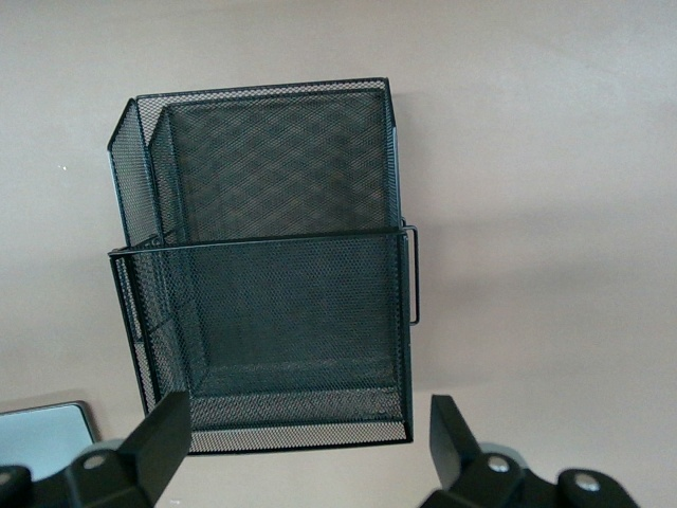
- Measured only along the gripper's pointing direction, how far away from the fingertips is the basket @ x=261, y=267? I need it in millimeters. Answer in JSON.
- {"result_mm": 333}
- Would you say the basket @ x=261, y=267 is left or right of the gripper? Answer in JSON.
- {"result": "left"}
